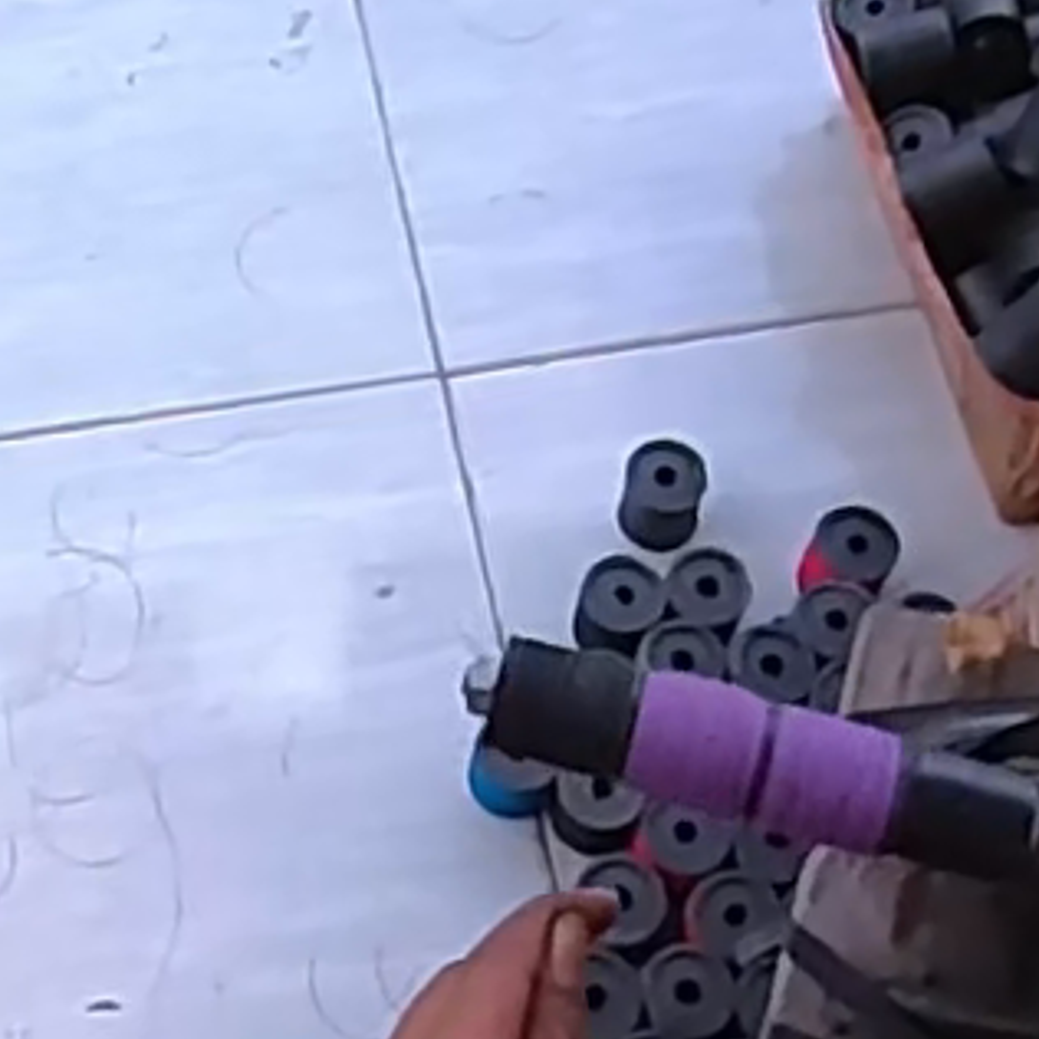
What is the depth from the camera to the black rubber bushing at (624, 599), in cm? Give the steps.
Edges: (621, 553), (622, 655)
Actual size across the line of sight ≈ 5.4 cm
Apparent size = √((622 - 621)² + (655 - 553)²) = 102 px
Focal length ≈ 1860 px
Distance = focal length × actual size / apparent size = 1860 × 5.4 / 102 = 98.5 cm
